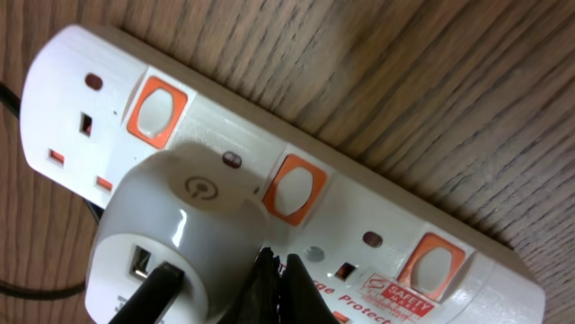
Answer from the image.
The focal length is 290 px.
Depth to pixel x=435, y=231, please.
The depth is 98 mm.
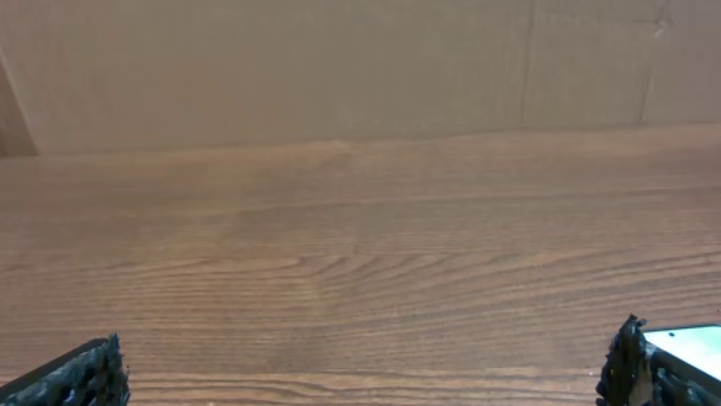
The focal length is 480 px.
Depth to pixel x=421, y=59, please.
The depth is 573 mm.
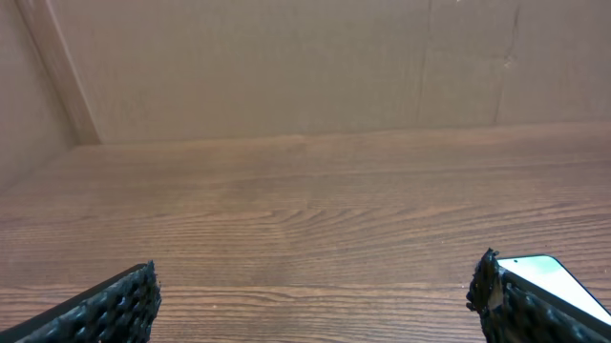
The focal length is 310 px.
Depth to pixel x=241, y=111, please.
The depth is 612 mm.
